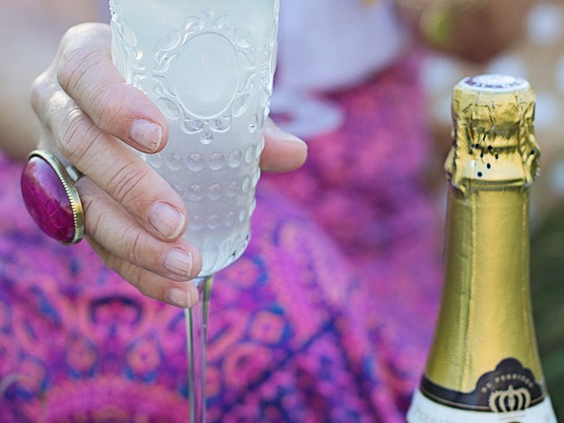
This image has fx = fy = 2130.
Input: Kindly provide the distance between the embossed champagne flute @ (x=211, y=171) and the ring with purple stone @ (x=52, y=197). Use centimeters.
Output: roughly 5.5 cm
Input: what is distance of the ring with purple stone to the camera
Use centimeters.
Output: roughly 71.3 cm
Input: What is the length of the ring with purple stone at its widest or tallest, whichever is longer (centimeters)?
Output: roughly 3.4 cm
Input: i need the depth for the embossed champagne flute @ (x=211, y=171)
Use centimeters.
Output: roughly 70.4 cm
